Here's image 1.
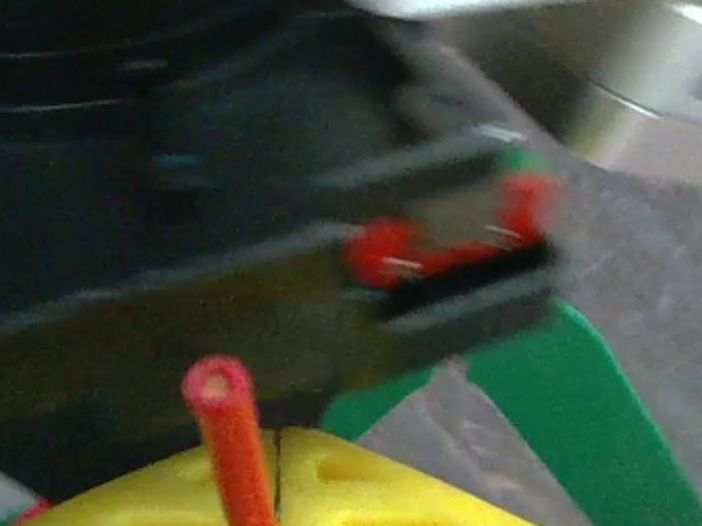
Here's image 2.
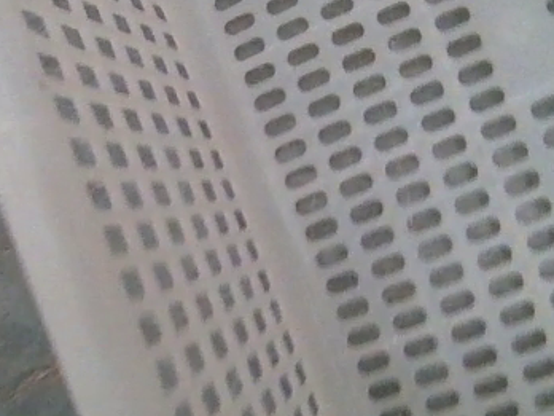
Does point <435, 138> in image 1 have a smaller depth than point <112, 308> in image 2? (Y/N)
Y
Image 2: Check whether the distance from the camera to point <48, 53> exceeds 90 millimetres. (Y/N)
Y
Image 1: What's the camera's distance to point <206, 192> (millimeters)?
62 millimetres
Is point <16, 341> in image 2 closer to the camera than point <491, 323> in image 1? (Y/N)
N
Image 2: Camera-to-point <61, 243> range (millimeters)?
118 millimetres
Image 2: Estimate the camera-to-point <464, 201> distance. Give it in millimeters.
211 millimetres
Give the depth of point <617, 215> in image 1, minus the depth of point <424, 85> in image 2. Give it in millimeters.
366 millimetres
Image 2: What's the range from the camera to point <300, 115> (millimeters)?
218 millimetres
